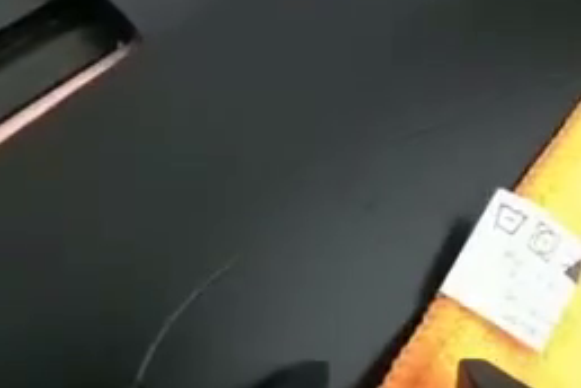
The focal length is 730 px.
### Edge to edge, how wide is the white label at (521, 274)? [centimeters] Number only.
2.0

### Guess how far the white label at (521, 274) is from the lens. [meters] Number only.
0.122

